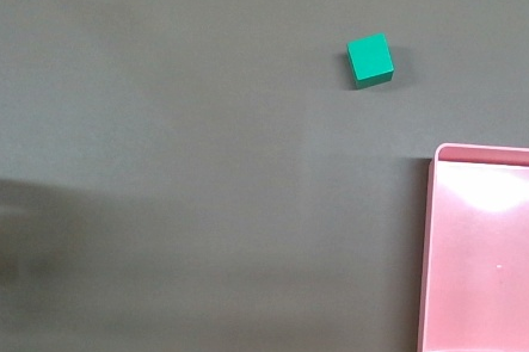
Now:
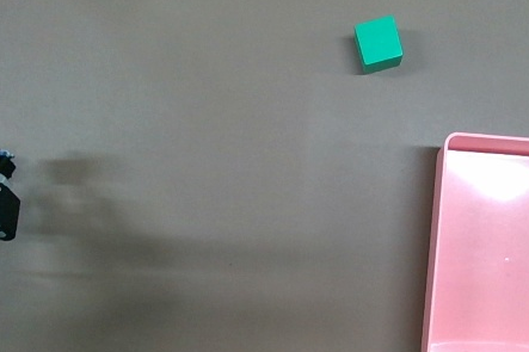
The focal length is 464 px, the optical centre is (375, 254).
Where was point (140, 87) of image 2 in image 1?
[141, 104]
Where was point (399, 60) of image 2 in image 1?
[390, 75]
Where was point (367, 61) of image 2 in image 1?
[359, 77]
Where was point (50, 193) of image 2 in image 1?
[53, 208]
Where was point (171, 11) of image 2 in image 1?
[171, 32]
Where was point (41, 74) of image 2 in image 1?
[45, 93]
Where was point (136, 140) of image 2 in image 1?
[137, 155]
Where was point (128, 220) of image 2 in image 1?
[128, 232]
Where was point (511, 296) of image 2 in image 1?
[504, 302]
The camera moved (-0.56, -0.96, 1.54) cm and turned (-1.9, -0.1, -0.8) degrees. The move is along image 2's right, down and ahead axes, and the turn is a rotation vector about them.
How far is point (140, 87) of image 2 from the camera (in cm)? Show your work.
Same point in image 1: (141, 104)
Lens distortion: small
Corrected for the turn = (141, 104) rotated by (1.9, 0.1, 0.8) degrees = (142, 84)
Parallax in y = 84 - 87 = -3 px, too small to triangulate
Depth ≈ 60.4 cm
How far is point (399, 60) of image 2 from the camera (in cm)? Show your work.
Same point in image 1: (390, 75)
Lens distortion: small
Corrected for the turn = (390, 75) rotated by (1.9, 0.1, 0.8) degrees = (394, 57)
Parallax in x = 394 - 399 = -5 px, too small to triangulate
Depth ≈ 58.5 cm
